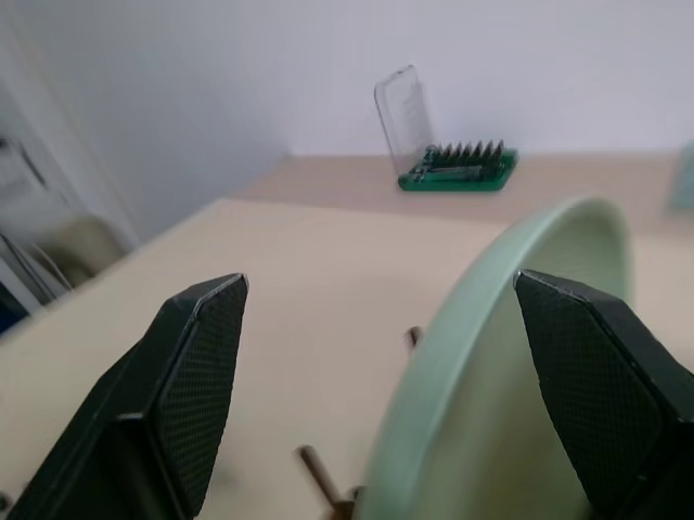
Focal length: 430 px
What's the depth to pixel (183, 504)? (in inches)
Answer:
Roughly 2.5 inches.
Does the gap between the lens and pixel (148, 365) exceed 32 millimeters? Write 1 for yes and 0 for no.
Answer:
1
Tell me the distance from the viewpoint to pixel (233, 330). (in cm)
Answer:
It's about 9.2 centimeters away.
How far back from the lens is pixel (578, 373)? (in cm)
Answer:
The camera is 7.6 centimeters from pixel (578, 373).
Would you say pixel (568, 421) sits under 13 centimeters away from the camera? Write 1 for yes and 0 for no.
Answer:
1
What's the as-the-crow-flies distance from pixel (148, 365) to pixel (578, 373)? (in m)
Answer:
roughly 0.072 meters
